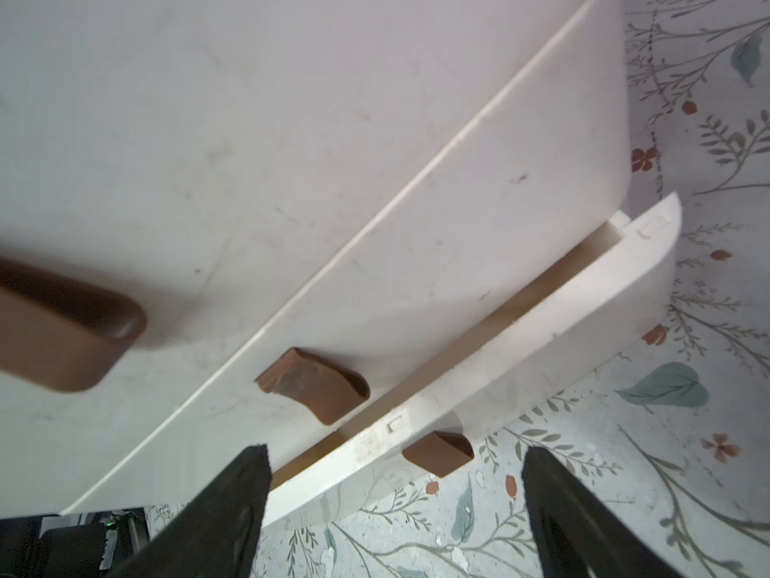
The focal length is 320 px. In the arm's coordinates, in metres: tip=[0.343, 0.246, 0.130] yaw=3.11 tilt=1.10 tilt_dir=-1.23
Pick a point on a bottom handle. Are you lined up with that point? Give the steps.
Bottom handle: pixel (436, 453)
Where the gripper would land if lowered straight down: (518, 473)
Error right in the picture: about -0.021 m
Error up in the picture: about 0.007 m
Picture right, in the arm's axes = (cos(yaw), sin(yaw)) = (cos(3.11), sin(3.11)) = (-1.000, 0.032)
Picture up, in the arm's axes = (-sin(yaw), cos(yaw)) = (-0.032, -1.000)
Move = error right * picture right + error up * picture up = -0.021 * (-1.000, 0.032) + 0.007 * (-0.032, -1.000) = (0.021, -0.008) m
Target = tip + move = (0.343, 0.246) + (0.021, -0.008) = (0.364, 0.238) m
Distance to move = sqrt(0.021^2 + (-0.008)^2) = 0.022 m
Lined up (within 0.02 m)? 0.022 >= 0.02, so no
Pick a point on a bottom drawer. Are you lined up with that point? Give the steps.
Bottom drawer: pixel (513, 345)
Where the gripper would land if lowered straight down: (518, 473)
Error right in the picture: about 0.029 m
Error up in the picture: about 0.040 m
Picture right, in the arm's axes = (cos(yaw), sin(yaw)) = (cos(3.11), sin(3.11)) = (-1.000, 0.032)
Picture up, in the arm's axes = (-sin(yaw), cos(yaw)) = (-0.032, -1.000)
Move = error right * picture right + error up * picture up = 0.029 * (-1.000, 0.032) + 0.040 * (-0.032, -1.000) = (-0.030, -0.039) m
Target = tip + move = (0.343, 0.246) + (-0.030, -0.039) = (0.313, 0.207) m
Distance to move = sqrt((-0.030)^2 + (-0.039)^2) = 0.049 m
Lined up (within 0.02 m)? 0.049 >= 0.02, so no
